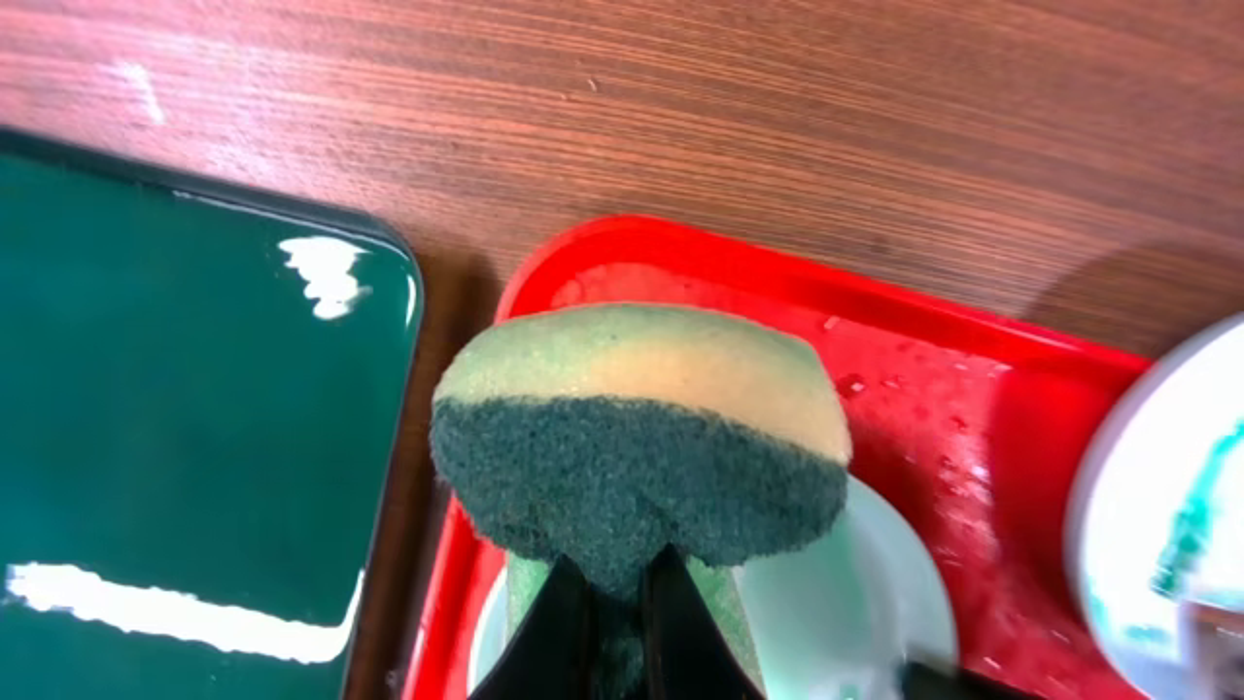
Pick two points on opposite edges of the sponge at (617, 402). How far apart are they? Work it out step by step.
True span ≈ 4.3 cm
Opposite edges: (551, 313), (737, 563)
Apparent span = √((737 - 551)² + (563 - 313)²) = 312 px
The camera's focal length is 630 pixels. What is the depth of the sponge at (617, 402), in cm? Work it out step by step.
Depth = focal length × true span / apparent span = 630 × 4.3 / 312 = 8.7 cm
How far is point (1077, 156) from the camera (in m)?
0.250
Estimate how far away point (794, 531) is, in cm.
8.6
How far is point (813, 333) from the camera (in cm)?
24.5
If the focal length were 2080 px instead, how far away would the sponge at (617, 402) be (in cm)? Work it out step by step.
Depth = focal length × true span / apparent span = 2080 × 4.3 / 312 = 28.7 cm
